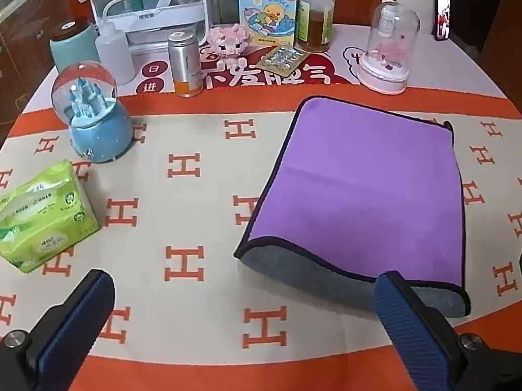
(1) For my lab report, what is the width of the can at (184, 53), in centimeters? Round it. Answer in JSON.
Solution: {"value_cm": 5}
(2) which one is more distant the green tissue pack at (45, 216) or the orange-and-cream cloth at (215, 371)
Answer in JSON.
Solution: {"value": "green tissue pack"}
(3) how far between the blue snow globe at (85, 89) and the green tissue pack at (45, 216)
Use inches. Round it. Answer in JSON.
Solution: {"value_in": 7}
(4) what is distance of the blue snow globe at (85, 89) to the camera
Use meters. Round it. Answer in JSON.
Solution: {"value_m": 0.39}
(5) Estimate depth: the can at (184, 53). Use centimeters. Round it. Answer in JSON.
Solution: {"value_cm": 48}
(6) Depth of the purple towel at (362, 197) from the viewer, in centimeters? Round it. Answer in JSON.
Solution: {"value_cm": 40}
